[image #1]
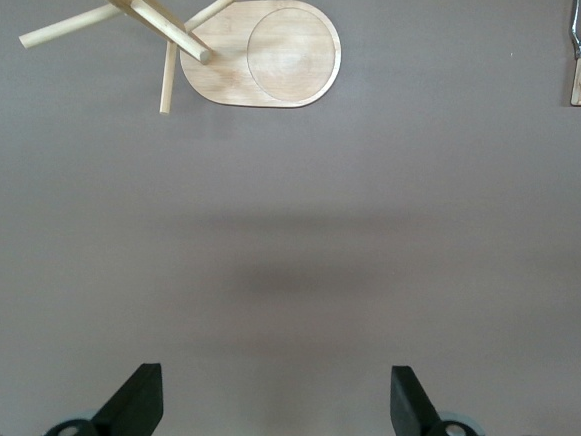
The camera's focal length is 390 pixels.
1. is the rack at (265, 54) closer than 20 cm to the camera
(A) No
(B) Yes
A
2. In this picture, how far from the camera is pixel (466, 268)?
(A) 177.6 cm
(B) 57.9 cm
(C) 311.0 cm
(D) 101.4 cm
B
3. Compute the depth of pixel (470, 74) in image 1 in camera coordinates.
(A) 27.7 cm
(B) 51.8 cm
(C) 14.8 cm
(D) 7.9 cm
B
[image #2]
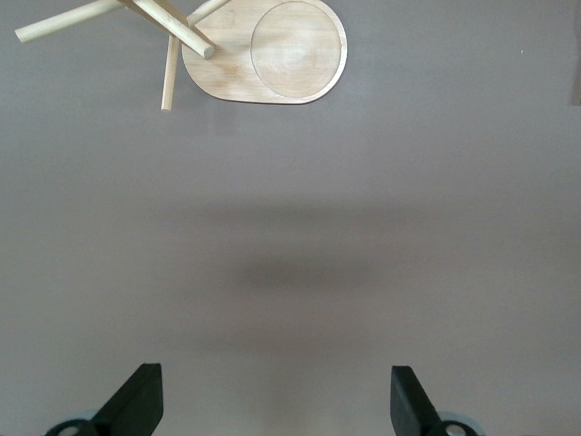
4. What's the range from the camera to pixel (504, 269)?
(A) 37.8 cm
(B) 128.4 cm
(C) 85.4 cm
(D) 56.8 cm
D
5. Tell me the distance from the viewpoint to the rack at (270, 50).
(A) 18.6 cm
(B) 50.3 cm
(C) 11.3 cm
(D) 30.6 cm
B
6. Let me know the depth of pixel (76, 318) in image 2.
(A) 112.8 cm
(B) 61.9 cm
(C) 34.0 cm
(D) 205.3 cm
B
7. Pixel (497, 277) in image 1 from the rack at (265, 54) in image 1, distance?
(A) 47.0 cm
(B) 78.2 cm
A
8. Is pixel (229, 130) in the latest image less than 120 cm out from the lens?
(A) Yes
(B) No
A
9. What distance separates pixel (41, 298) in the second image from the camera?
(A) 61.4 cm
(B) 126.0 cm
A
